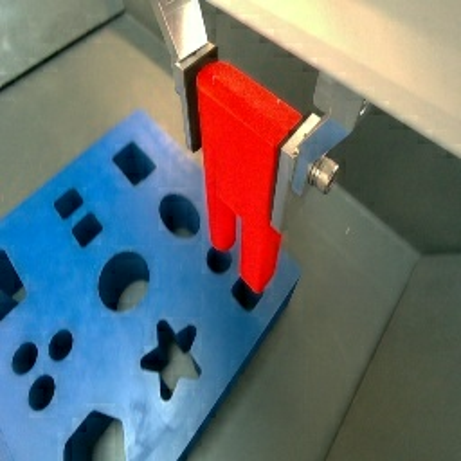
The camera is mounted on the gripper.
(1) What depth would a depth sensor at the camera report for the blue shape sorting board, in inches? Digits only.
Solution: 11
